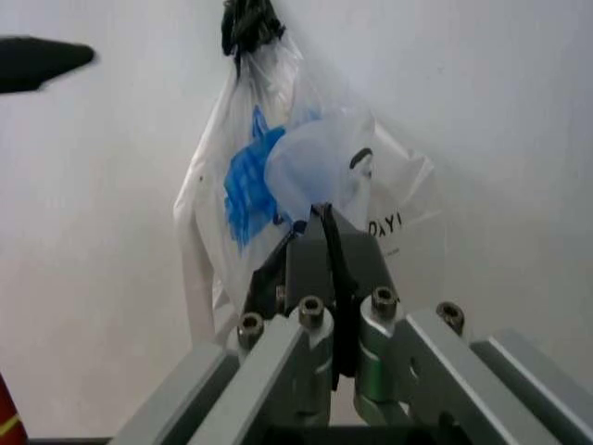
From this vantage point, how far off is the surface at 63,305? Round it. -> About 63 cm.
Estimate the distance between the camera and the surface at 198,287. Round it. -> About 44 cm.
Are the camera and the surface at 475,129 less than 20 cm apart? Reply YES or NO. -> NO.
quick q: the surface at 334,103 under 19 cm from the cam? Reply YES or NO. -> NO.
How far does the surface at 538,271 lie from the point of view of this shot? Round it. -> About 42 cm.
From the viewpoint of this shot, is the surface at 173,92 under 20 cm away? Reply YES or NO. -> NO.
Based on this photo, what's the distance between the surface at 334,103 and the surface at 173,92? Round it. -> About 25 cm.
